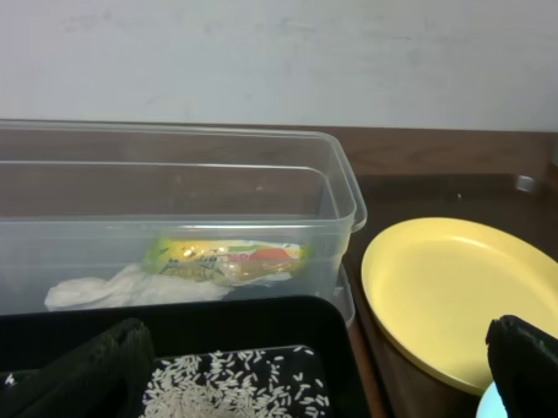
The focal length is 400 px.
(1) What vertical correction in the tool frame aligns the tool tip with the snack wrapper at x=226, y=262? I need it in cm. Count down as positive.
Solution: +10.4
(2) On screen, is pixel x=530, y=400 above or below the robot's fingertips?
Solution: below
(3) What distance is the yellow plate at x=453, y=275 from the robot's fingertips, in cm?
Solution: 28.3
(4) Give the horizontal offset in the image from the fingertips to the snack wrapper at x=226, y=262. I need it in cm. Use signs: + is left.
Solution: +6.9
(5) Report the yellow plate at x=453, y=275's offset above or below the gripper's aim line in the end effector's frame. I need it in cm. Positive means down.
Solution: +14.3
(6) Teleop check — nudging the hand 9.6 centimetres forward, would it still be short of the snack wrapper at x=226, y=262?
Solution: yes
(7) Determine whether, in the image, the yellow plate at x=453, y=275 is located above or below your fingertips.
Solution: above
